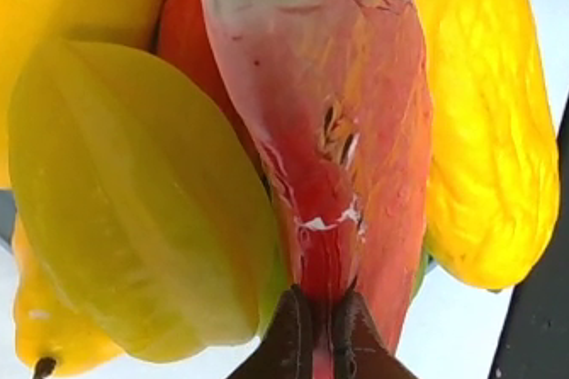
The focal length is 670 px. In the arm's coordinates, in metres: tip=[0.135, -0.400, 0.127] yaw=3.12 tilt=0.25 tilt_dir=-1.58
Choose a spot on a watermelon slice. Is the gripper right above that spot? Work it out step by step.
Watermelon slice: at (328, 102)
Where the gripper would land: (328, 91)
Gap right in the picture: about 0.002 m
Gap up in the picture: about 0.054 m
Picture right, in the arm's axes = (cos(yaw), sin(yaw)) = (cos(3.12), sin(3.12)) = (-1.000, 0.022)
Picture up, in the arm's axes = (-sin(yaw), cos(yaw)) = (-0.022, -1.000)
Move = gap right * picture right + gap up * picture up = 0.002 * (-1.000, 0.022) + 0.054 * (-0.022, -1.000) = (-0.003, -0.054) m
Goal = tip + move = (0.135, -0.400) + (-0.003, -0.054) = (0.132, -0.454) m
Length of the move = sqrt((-0.003)^2 + (-0.054)^2) = 0.054 m
Lined up (within 0.02 m)? 0.054 >= 0.02, so no
